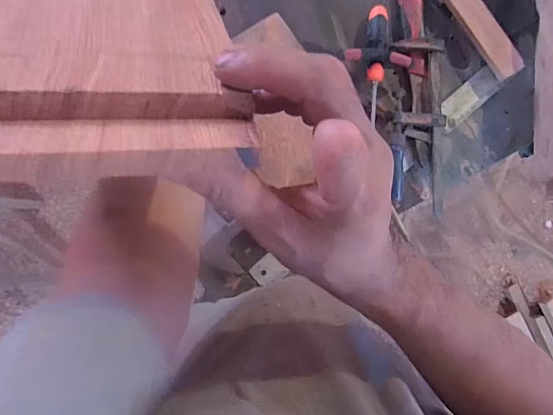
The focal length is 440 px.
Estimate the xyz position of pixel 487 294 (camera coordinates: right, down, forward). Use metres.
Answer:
(0.703, 0.289, 1.366)

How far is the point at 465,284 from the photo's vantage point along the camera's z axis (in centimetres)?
136.8

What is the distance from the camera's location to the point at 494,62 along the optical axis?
24.01 inches

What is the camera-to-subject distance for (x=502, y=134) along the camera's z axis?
0.625 metres

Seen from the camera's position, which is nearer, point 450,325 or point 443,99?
point 450,325

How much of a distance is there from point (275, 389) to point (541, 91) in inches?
22.71

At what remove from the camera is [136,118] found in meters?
0.205

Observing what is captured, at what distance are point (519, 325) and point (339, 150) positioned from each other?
4.760 feet

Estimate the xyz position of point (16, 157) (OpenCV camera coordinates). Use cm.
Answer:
(-9.6, -1.9, 17.7)

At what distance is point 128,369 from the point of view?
0.856ft

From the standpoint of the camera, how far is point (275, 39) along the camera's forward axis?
21.87 inches

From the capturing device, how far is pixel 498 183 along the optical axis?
138.8cm

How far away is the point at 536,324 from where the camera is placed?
1333 mm

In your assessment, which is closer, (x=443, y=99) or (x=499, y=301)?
(x=443, y=99)

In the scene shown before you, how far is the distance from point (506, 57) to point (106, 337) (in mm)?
623

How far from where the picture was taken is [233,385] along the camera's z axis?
1.093 ft

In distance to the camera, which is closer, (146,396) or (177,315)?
(146,396)

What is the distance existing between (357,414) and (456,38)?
0.578m

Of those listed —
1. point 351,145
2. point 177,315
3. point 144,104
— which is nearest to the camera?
point 351,145

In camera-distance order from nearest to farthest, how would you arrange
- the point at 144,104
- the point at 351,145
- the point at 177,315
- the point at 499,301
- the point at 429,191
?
the point at 351,145 < the point at 144,104 < the point at 177,315 < the point at 429,191 < the point at 499,301

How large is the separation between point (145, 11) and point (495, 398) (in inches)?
13.88

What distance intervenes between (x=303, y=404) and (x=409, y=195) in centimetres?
40.9

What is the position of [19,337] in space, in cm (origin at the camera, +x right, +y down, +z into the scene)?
(-14.1, 7.3, 26.3)
